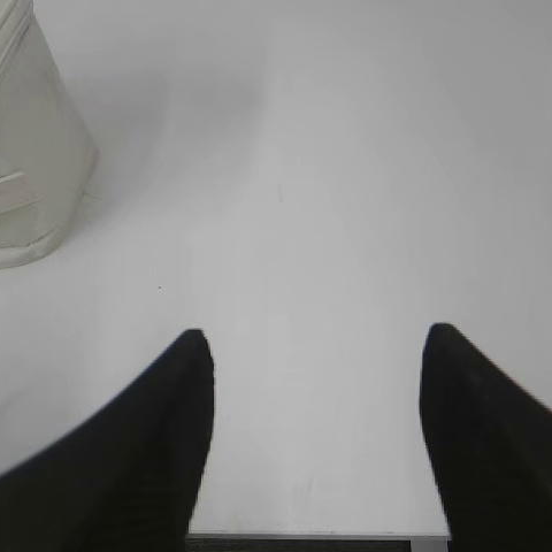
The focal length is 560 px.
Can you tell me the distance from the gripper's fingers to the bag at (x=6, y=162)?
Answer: 32.1 centimetres
